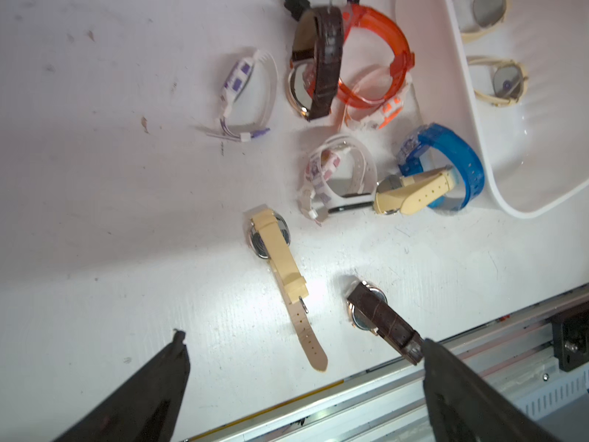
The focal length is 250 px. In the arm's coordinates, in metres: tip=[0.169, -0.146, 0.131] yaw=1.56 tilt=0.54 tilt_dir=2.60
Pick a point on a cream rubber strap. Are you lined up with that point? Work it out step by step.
Cream rubber strap: at (292, 283)
Going straight down, the gripper lands at: (259, 279)
Offset right in the picture ~ 0.018 m
Offset up in the picture ~ 0.006 m
Picture right, in the arm's axes = (cos(yaw), sin(yaw)) = (cos(1.56), sin(1.56)) = (0.011, 1.000)
Picture up, in the arm's axes = (-sin(yaw), cos(yaw)) = (-1.000, 0.011)
Move = offset right * picture right + offset up * picture up = 0.018 * (0.011, 1.000) + 0.006 * (-1.000, 0.011) = (-0.006, 0.018) m
Goal = tip + move = (0.169, -0.146) + (-0.006, 0.018) = (0.163, -0.128) m
Distance to move = sqrt((-0.006)**2 + 0.018**2) = 0.019 m
Lined up (within 0.02 m)? 0.019 < 0.02, so yes
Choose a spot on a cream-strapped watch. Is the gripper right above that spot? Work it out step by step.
Cream-strapped watch: at (510, 77)
Going straight down, the gripper lands at: (259, 279)
Offset right in the picture ~ 0.266 m
Offset up in the picture ~ 0.189 m
Picture right, in the arm's axes = (cos(yaw), sin(yaw)) = (cos(1.56), sin(1.56)) = (0.011, 1.000)
Picture up, in the arm's axes = (-sin(yaw), cos(yaw)) = (-1.000, 0.011)
Move = offset right * picture right + offset up * picture up = 0.266 * (0.011, 1.000) + 0.189 * (-1.000, 0.011) = (-0.186, 0.268) m
Goal = tip + move = (0.169, -0.146) + (-0.186, 0.268) = (-0.017, 0.122) m
Distance to move = sqrt((-0.186)**2 + 0.268**2) = 0.326 m
Lined up (within 0.02 m)? 0.326 >= 0.02, so no
